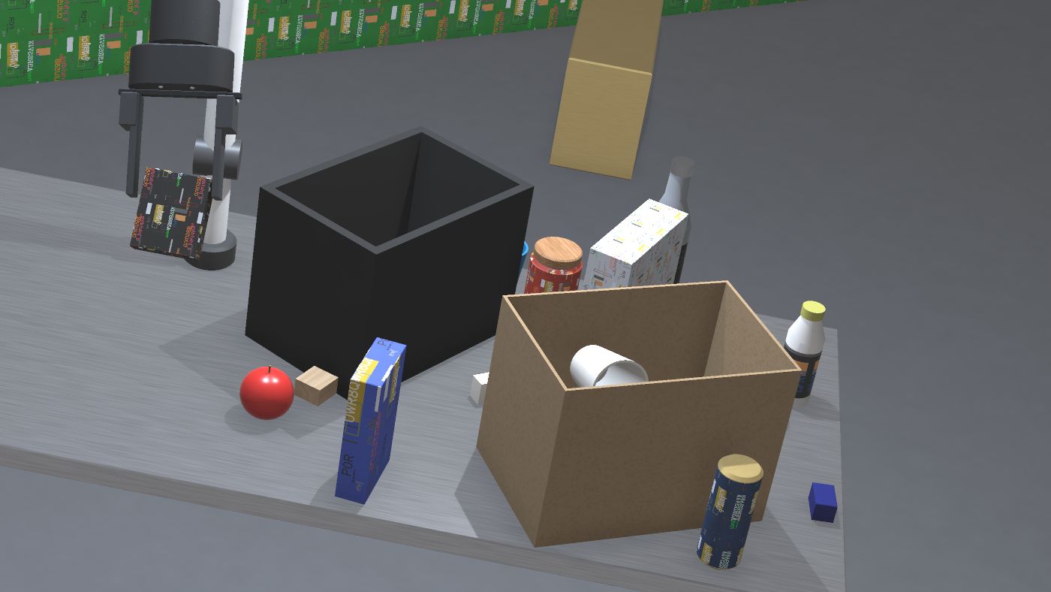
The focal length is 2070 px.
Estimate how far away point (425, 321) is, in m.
2.626
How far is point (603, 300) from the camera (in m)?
2.493
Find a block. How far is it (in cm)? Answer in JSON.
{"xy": [315, 385], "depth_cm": 256.7}
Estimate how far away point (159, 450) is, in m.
2.444
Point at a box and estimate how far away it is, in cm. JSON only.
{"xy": [172, 214], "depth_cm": 220.4}
